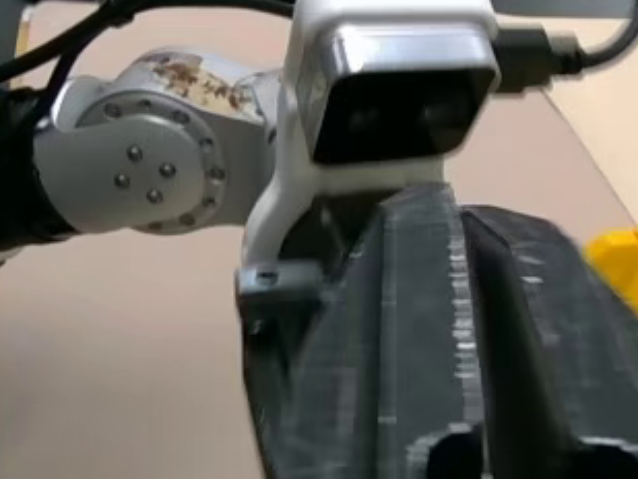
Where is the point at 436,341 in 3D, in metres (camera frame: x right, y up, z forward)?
(0.010, -0.008, 0.067)

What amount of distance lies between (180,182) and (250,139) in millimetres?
28

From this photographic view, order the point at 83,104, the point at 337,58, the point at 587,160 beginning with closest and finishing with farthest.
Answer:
the point at 337,58 → the point at 83,104 → the point at 587,160

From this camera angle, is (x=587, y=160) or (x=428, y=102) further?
(x=587, y=160)

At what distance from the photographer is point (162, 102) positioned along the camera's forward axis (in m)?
0.27

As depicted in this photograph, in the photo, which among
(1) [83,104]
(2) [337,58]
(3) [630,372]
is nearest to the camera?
(3) [630,372]

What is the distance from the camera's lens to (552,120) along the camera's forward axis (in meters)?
0.60

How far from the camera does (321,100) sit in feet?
0.63

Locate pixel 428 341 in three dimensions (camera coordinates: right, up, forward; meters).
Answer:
(0.009, -0.008, 0.067)

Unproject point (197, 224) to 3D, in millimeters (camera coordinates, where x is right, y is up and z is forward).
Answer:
(-43, 6, 299)

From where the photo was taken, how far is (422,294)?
0.235ft

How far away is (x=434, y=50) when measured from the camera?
0.605 ft

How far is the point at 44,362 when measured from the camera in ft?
1.31

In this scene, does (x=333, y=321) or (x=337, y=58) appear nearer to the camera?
(x=333, y=321)

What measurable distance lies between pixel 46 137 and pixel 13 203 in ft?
0.10

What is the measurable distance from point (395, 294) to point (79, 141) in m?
0.23

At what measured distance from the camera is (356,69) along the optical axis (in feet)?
0.60

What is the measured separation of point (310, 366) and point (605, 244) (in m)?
0.35

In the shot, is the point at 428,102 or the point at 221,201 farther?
the point at 221,201

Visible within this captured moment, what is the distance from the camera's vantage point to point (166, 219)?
298 millimetres

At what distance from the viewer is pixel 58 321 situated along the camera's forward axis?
16.37 inches

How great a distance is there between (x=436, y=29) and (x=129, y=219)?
0.494ft
